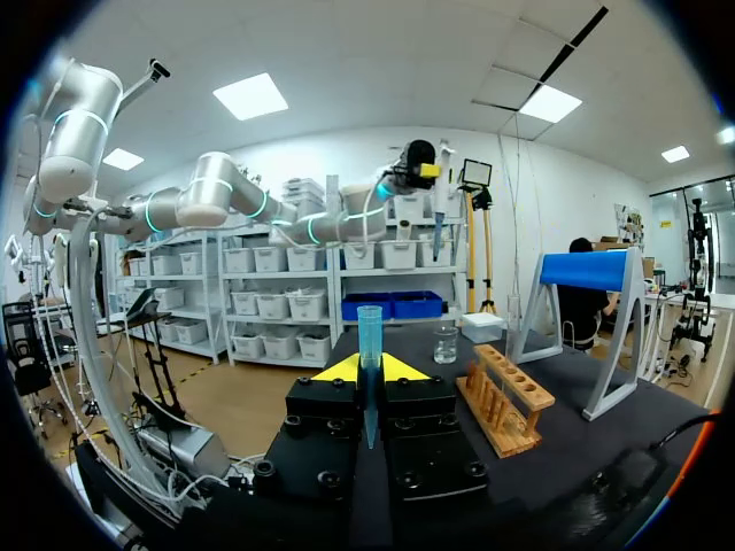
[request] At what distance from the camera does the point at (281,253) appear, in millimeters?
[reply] ~2156 mm
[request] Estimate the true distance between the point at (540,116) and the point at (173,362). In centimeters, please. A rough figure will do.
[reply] ~499 cm
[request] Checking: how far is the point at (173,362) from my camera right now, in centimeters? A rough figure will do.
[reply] ~190 cm
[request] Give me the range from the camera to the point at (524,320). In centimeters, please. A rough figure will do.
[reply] ~50 cm
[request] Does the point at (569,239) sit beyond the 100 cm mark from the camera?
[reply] yes
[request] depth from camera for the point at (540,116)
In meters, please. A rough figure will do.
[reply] ~1.84 m
